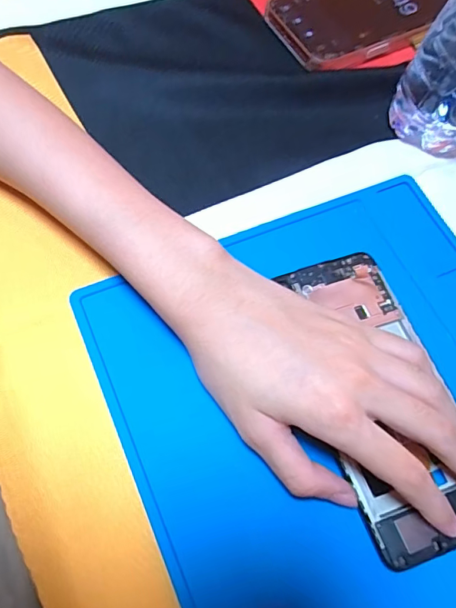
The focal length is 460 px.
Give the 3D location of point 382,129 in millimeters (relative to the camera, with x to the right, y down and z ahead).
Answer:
(102, -119, 330)

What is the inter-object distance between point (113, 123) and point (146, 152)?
0.04 metres

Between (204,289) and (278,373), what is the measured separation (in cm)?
5.1

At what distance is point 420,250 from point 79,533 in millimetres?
245

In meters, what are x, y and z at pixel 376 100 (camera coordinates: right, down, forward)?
(0.100, -0.141, 0.334)

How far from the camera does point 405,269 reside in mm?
289

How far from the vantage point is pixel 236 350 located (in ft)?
0.71

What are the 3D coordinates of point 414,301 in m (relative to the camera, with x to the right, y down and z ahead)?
(0.106, -0.002, 0.284)

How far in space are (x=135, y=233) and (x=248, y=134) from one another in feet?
0.42

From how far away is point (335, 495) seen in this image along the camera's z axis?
0.720 feet

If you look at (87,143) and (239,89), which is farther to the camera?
(239,89)

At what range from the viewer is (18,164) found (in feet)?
0.74

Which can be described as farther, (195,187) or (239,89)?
(239,89)

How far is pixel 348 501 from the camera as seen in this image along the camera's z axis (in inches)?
8.81

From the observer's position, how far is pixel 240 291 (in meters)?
0.22

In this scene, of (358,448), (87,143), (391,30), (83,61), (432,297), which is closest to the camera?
(358,448)

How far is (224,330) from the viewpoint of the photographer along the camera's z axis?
217 mm

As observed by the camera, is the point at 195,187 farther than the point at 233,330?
Yes

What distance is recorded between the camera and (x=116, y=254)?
0.729 ft

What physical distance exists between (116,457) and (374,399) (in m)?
0.12

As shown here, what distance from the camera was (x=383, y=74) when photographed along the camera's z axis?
1.130 ft

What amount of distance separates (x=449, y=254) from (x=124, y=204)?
19.6 centimetres

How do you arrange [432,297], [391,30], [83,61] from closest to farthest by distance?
[432,297]
[83,61]
[391,30]
